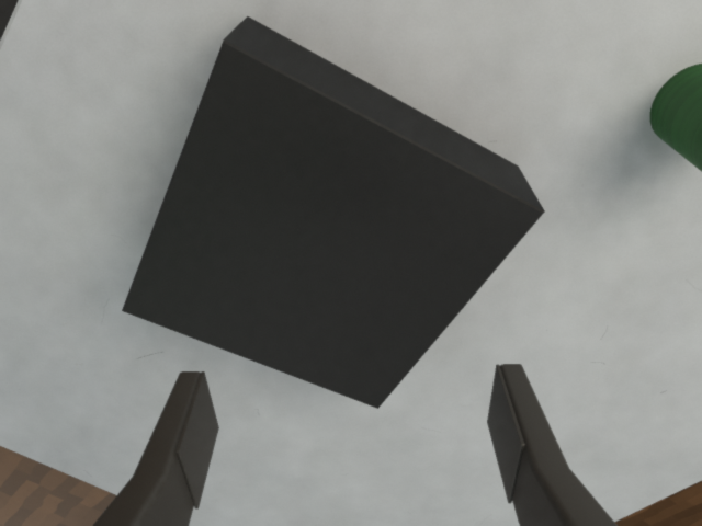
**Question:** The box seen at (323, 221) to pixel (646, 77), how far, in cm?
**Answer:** Approx. 15.2 centimetres

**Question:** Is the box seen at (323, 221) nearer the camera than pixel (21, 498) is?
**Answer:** Yes

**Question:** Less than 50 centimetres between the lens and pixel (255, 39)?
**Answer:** Yes

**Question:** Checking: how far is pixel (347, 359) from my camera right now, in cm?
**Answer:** Approx. 26.2 centimetres

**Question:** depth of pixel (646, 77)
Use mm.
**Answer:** Approx. 229 millimetres

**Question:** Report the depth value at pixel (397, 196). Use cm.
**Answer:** Approx. 21.2 centimetres

